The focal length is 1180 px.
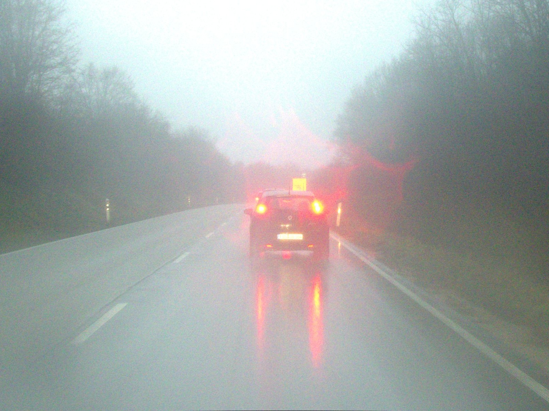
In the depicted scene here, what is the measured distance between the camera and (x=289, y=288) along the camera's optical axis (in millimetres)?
23402

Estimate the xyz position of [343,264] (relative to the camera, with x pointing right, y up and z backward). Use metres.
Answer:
(1.39, -1.18, -23.47)

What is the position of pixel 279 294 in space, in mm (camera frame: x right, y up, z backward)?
(108, -1760, -23481)

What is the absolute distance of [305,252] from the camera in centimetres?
2337

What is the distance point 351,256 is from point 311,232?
36.9 inches

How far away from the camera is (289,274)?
23.4m

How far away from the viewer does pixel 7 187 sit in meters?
44.9

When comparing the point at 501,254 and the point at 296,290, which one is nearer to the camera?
the point at 296,290

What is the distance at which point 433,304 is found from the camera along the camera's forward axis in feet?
50.7

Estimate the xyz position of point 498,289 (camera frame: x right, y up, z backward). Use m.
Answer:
(3.23, -1.21, -16.98)

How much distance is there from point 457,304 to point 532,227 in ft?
56.4

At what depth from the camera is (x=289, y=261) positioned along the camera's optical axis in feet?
76.8

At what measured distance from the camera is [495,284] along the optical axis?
17.1 meters

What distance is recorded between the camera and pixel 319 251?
77.0ft

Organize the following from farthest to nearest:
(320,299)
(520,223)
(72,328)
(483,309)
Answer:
(520,223)
(320,299)
(483,309)
(72,328)

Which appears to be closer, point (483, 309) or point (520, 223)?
point (483, 309)

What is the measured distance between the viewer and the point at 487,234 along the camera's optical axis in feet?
109

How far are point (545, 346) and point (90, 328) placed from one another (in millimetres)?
4714

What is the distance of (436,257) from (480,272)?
3656 millimetres

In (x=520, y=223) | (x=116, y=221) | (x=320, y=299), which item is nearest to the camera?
(x=320, y=299)

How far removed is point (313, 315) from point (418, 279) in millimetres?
3974

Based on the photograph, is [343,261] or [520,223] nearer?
[343,261]

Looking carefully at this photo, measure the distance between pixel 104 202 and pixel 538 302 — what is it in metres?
33.1
